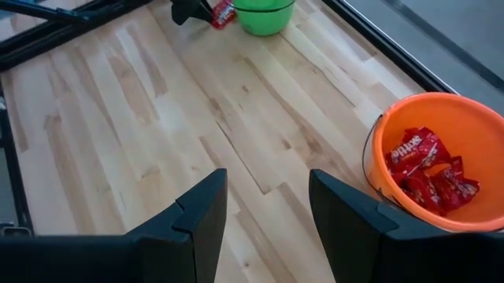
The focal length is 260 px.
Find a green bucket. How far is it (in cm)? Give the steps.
Position in the image: (264, 15)
Edge pixels: (238, 18), (290, 18)
Span in the image = 290 - 238 = 52 px
Physical span ~ 10.6 cm
Distance = focal length * physical span / span in the image = 260 * 10.6 / 52 = 53.0 cm
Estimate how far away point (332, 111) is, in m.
0.474
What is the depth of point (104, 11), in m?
0.619
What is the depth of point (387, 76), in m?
0.494
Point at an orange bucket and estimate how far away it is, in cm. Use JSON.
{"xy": [466, 124], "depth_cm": 32.9}
